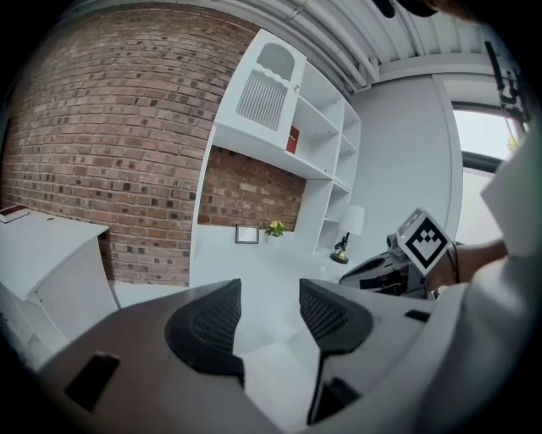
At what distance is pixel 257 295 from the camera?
359 millimetres

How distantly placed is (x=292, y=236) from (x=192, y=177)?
0.796m

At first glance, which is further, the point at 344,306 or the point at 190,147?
the point at 190,147

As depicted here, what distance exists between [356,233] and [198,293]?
86.6 cm

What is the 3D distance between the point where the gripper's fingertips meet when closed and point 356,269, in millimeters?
201

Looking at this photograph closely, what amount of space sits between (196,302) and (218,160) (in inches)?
30.26

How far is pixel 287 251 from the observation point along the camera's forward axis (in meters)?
0.791

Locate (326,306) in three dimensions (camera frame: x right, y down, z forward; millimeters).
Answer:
(33, 54, 63)

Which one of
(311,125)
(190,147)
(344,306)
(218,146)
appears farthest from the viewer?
(311,125)

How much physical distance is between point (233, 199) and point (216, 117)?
489mm

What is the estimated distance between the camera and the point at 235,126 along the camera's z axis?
392 mm

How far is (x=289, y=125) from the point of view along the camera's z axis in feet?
1.607

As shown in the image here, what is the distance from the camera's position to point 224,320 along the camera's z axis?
2.75 inches

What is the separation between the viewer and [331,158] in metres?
0.748

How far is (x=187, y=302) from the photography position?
0.053 meters

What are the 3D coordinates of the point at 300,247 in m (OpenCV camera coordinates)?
(0.218, 0.233, 0.910)

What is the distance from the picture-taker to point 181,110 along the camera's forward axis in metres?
0.497

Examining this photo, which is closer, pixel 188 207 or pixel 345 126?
pixel 188 207

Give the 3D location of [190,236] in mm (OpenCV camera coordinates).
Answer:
(-483, 120, 692)

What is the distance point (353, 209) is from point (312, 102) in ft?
2.900

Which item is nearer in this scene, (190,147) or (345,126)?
(190,147)

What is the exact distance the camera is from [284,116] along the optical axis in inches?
18.55

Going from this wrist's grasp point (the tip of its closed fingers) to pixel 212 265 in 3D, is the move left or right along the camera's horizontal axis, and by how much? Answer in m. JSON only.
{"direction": "left", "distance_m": 0.233}

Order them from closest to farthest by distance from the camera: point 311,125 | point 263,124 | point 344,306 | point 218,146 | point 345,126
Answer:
1. point 344,306
2. point 263,124
3. point 218,146
4. point 311,125
5. point 345,126

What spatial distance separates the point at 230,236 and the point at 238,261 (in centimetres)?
23.2

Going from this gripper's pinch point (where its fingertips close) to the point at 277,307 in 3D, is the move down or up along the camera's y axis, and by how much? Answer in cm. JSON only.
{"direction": "down", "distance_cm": 21.1}

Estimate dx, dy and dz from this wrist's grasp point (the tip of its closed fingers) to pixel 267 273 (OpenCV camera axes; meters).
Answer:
(-0.022, 0.181, 0.388)
